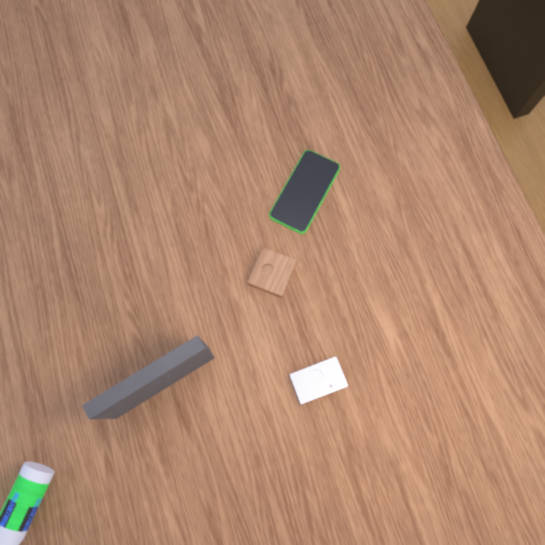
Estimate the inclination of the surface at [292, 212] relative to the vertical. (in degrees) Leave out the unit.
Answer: 90
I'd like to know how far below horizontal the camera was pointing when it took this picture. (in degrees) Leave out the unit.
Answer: 74
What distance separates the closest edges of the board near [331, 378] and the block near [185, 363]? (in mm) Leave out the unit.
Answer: 120
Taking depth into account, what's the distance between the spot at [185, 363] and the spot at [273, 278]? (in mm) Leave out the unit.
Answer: 206
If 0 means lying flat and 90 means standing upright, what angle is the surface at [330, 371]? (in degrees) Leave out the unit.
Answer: 0
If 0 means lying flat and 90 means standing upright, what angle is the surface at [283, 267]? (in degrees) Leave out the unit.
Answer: 0
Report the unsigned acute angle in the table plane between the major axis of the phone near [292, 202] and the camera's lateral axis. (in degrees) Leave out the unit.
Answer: 62
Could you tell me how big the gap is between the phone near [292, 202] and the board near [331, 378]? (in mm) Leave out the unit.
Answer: 212
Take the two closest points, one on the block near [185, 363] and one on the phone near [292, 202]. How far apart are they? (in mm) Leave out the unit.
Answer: 236
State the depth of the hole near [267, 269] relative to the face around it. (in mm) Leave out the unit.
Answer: 6
